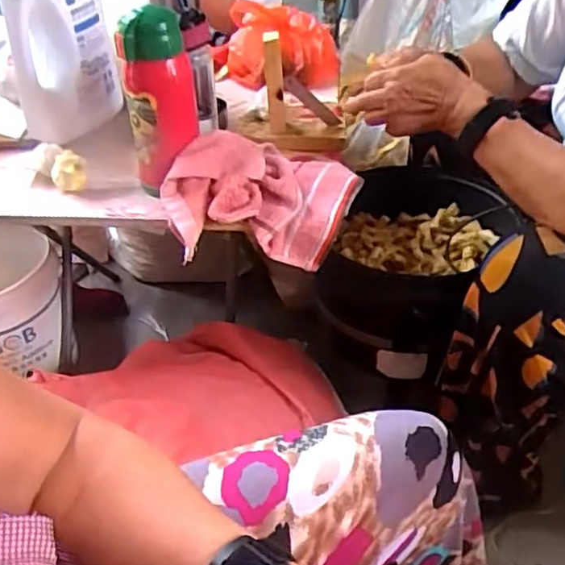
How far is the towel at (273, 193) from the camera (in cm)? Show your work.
Opposite edges: (160, 188), (360, 188)
Real size ≈ 23.9 cm
Size in the image = 360 − 160 = 200 px
Focal length ≈ 610 px
Distance from the camera = focal length × real size / size in the image = 610 × 23.9 / 200 = 72.9 cm
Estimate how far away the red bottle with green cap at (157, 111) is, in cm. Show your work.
Opposite edges: (127, 14), (157, 197)
Real size ≈ 21.4 cm
Size in the image = √((157 − 127)² + (197 − 14)²) = 185 px
Distance from the camera = focal length × real size / size in the image = 610 × 21.4 / 185 = 70.6 cm
